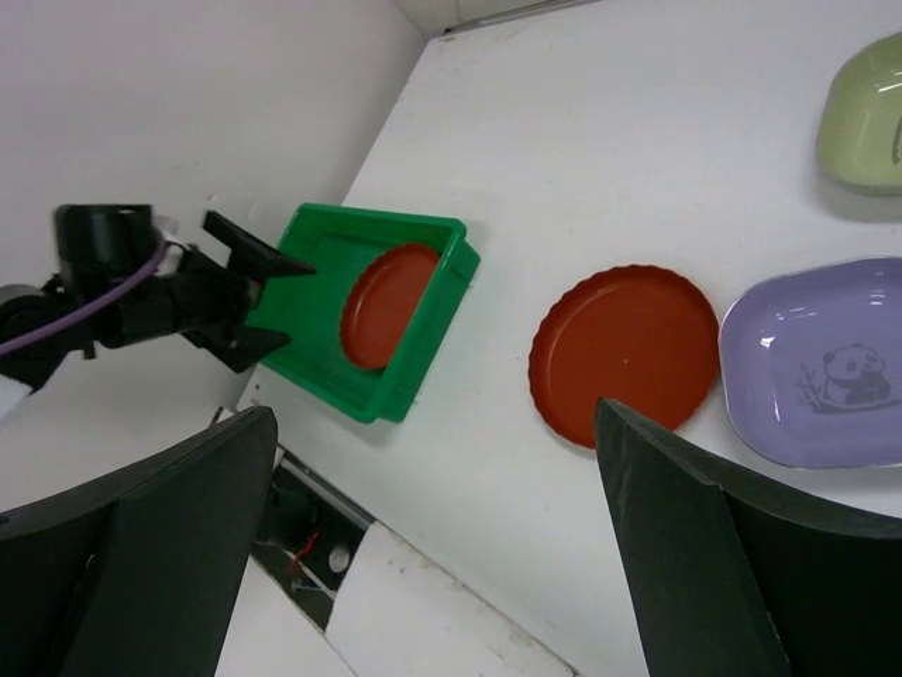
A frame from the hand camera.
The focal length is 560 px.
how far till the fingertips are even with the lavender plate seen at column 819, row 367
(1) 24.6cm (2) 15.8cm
(2)
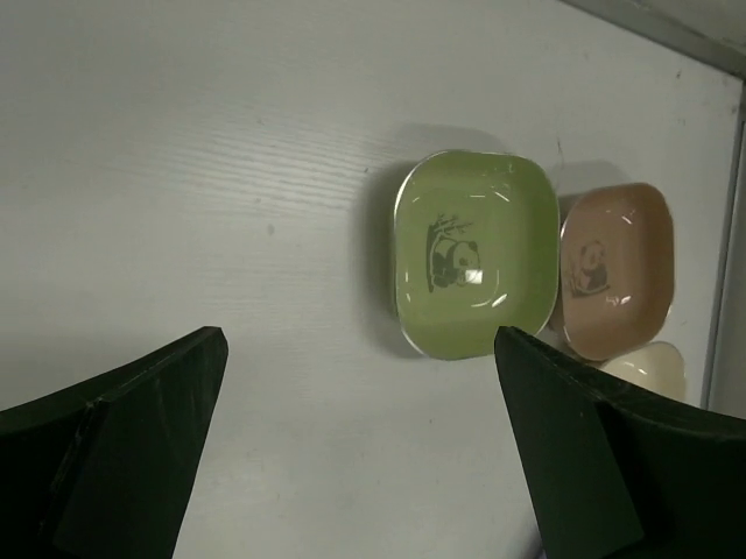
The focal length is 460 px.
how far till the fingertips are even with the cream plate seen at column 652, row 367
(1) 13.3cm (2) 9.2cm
(1)
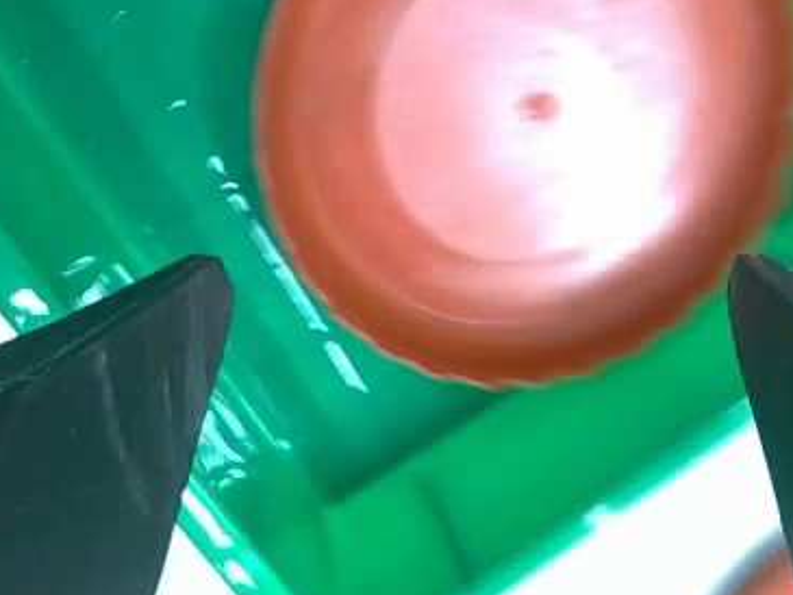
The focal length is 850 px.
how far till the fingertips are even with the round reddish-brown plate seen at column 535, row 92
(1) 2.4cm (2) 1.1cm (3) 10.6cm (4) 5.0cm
(3)
